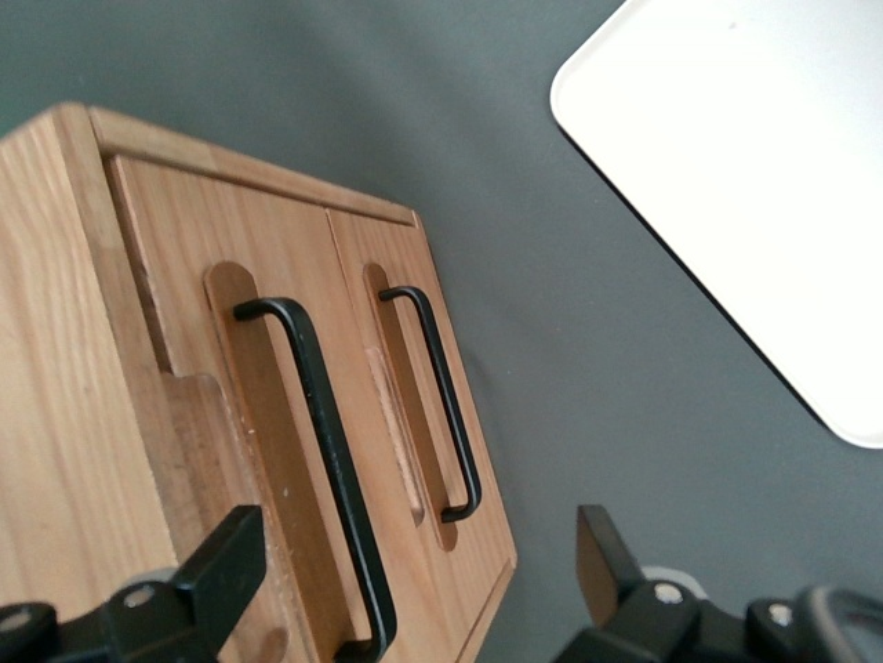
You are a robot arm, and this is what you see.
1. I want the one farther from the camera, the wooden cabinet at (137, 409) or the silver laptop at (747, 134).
the silver laptop
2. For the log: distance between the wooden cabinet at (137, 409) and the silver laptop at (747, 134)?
approximately 424 mm
